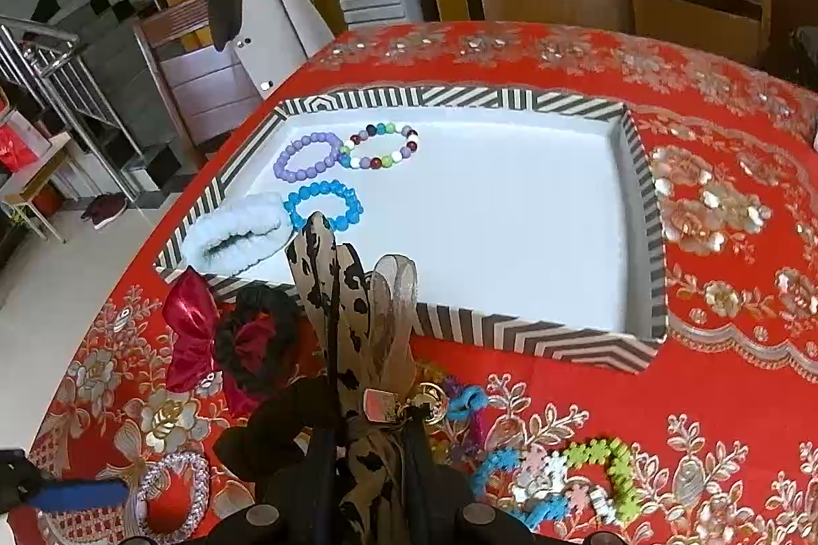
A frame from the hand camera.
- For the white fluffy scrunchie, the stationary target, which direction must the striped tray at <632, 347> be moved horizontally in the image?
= left
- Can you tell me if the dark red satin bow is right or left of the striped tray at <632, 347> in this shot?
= left
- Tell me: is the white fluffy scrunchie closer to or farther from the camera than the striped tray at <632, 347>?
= farther
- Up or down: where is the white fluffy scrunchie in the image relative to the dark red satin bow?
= up
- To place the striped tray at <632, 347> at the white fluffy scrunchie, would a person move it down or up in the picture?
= up
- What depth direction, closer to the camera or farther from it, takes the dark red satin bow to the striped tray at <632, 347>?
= closer
